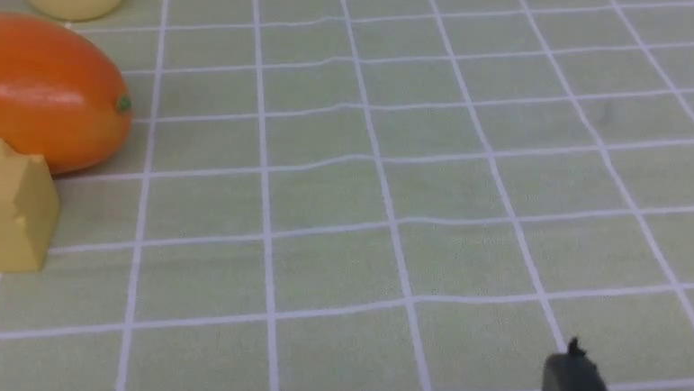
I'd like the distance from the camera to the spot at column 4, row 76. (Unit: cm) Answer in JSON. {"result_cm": 29.8}
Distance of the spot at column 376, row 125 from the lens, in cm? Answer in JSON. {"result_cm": 35.9}
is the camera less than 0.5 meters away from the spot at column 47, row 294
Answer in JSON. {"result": true}
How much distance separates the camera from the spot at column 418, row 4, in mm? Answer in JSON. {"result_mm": 440}
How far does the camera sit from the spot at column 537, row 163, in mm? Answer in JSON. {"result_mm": 340}
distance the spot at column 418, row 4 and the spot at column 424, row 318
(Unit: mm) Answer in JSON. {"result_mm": 218}
